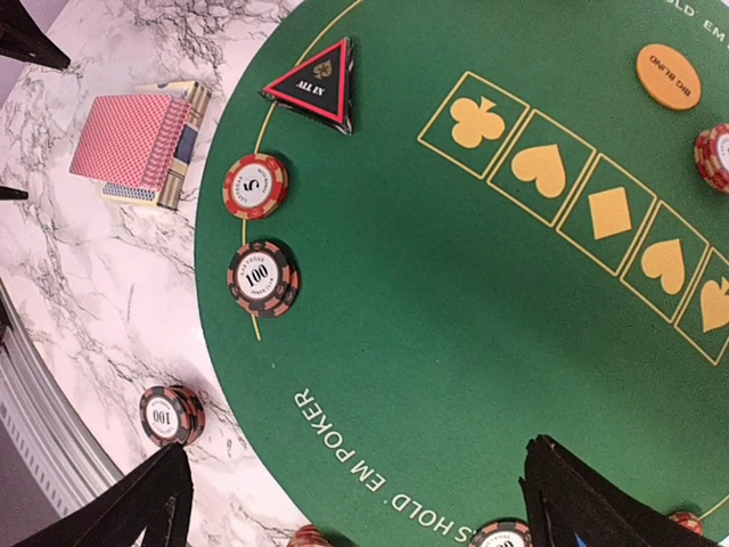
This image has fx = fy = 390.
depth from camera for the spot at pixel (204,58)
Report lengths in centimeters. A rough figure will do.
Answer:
The spot at pixel (204,58) is at a depth of 26 cm.
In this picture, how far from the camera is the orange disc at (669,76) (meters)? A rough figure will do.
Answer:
Along the camera's viewing axis, the orange disc at (669,76) is 0.17 m out.
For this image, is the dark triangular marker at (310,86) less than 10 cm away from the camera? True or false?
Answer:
False
